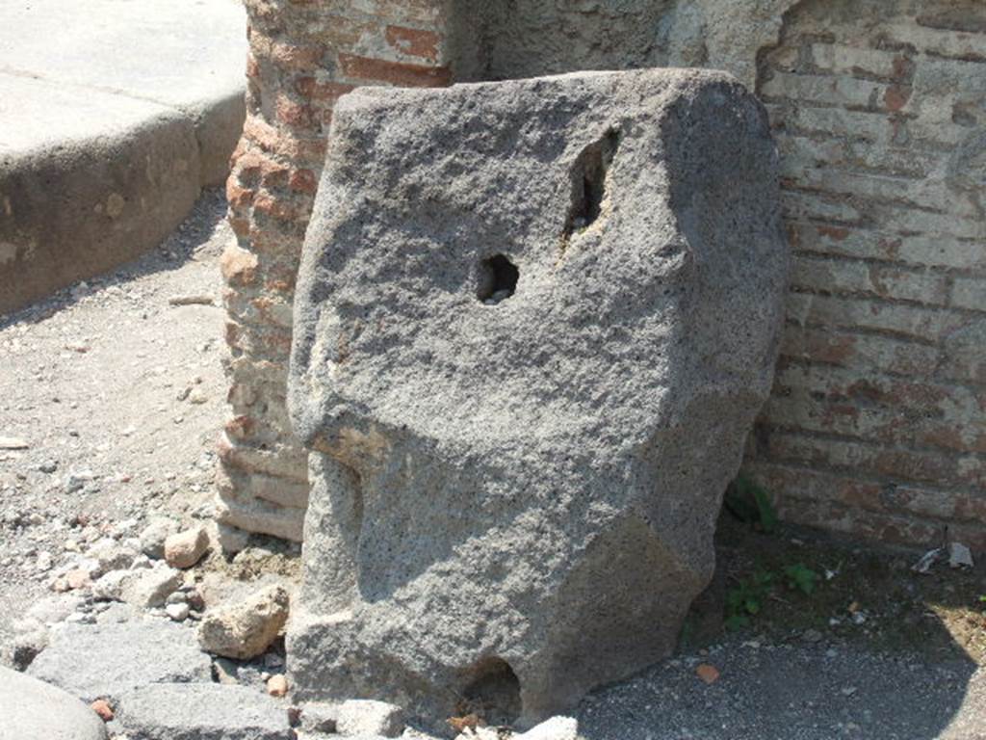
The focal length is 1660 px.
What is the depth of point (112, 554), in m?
4.164
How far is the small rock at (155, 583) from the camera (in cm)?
402.3
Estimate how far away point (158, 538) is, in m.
4.230
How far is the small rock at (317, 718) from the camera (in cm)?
341.2
